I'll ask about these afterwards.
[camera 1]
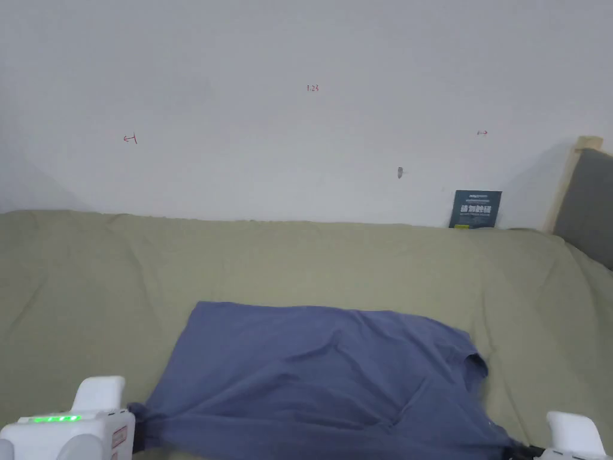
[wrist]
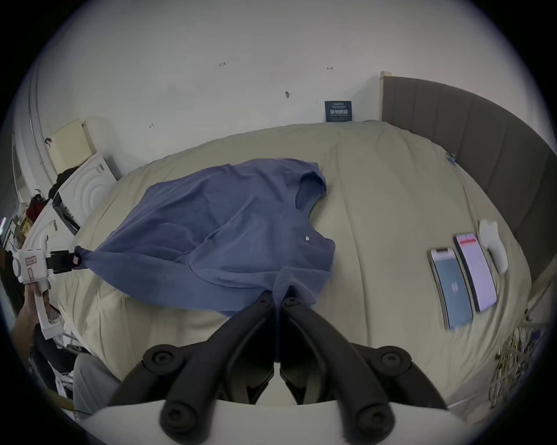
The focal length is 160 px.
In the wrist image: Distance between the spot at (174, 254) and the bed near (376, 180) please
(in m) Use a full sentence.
The Euclidean distance from the spot at (174, 254) to the bed near (376, 180) measures 0.431 m.
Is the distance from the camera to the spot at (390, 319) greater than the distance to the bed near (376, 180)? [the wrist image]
no
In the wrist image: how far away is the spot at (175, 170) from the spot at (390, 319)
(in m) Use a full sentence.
The vector from the spot at (390, 319) to the spot at (175, 170) has a length of 0.849 m.
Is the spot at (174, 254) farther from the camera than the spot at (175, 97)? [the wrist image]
no
